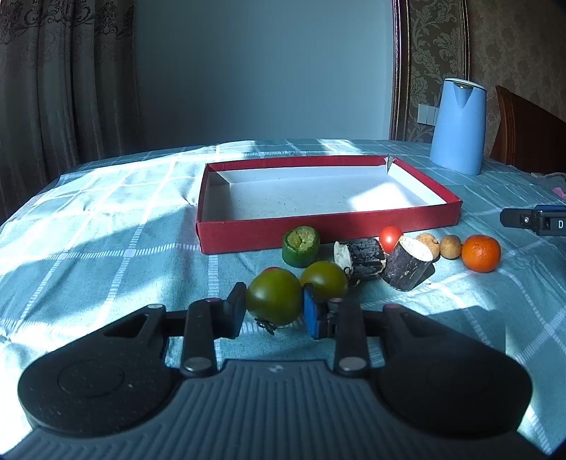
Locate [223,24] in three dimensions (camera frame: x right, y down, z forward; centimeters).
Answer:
(-23.5, -90.6, 93.0)

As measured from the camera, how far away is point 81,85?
0.683 meters

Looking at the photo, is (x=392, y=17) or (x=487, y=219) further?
(x=392, y=17)

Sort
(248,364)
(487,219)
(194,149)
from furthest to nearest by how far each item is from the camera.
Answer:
(194,149) → (487,219) → (248,364)

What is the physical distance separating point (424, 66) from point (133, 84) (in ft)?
4.481

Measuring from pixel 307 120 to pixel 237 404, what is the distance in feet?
3.989

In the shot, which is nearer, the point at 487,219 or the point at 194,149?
the point at 487,219

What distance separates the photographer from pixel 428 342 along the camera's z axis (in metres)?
0.062

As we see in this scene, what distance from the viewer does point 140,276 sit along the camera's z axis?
207 mm

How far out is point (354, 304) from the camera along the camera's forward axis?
9.6cm

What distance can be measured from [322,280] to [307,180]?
254 millimetres

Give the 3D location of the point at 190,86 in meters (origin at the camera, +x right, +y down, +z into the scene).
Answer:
(-0.398, -0.648, 1.077)

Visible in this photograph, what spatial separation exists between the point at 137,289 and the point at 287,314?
0.436 feet

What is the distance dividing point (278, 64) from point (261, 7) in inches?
11.95

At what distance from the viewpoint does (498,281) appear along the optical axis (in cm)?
18.2

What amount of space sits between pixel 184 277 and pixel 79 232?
182mm

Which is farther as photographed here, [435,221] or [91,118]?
[91,118]

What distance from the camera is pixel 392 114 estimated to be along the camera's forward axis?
991 mm

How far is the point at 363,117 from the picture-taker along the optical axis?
1.099 m

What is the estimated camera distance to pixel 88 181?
43.1cm

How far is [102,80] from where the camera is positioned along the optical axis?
854 mm

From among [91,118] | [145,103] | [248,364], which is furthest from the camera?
[145,103]

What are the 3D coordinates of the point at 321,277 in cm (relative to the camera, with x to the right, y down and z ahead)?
(3.1, 3.6, 17.2)
